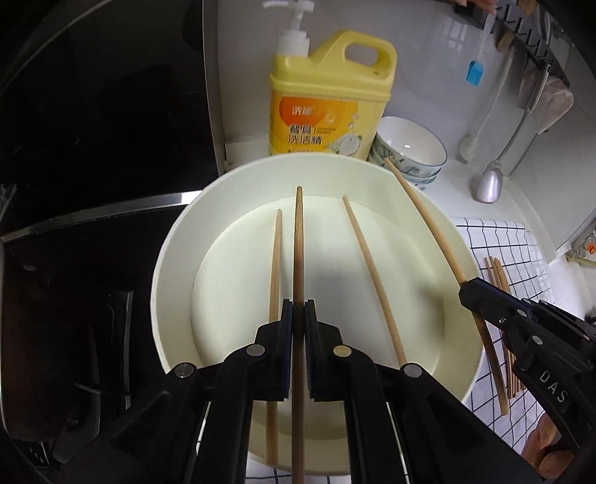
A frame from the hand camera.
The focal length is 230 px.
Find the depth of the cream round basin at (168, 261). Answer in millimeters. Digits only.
157
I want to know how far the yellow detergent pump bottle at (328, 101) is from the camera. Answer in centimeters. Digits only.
19.9
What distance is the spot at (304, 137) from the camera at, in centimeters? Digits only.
23.5
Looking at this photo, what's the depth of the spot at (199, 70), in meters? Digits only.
0.155
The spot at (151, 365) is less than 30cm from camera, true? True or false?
true
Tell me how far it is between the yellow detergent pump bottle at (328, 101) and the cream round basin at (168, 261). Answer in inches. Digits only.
8.4
